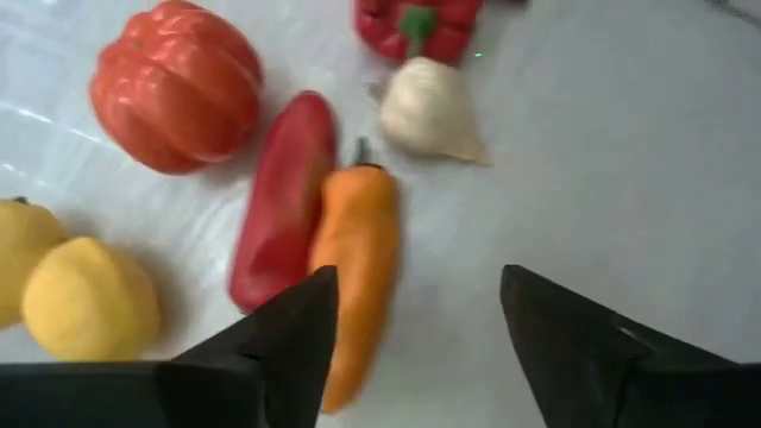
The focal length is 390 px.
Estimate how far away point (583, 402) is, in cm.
6.9
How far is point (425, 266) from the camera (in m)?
0.206
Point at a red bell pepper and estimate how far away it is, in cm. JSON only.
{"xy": [415, 27], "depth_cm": 18.5}
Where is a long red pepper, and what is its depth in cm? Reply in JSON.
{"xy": [283, 195], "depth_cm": 18.2}
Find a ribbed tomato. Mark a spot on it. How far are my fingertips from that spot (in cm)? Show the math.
Where the fingertips would meet: at (420, 285), depth ~ 11.0 cm
Ribbed tomato: at (178, 82), depth ~ 15.9 cm
Forward = object depth - fingertip depth = 15.9 - 11.0 = 4.9 cm
Right of the fingertips ~ -9.6 cm
Down from the fingertips ~ -7.5 cm
Total distance = sqrt(forward**2 + right**2 + down**2) = sqrt(4.9**2 + (-9.6)**2 + (-7.5)**2) = 13.1 cm
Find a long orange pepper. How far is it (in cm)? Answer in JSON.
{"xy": [356, 268], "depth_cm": 17.3}
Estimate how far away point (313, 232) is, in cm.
18.6
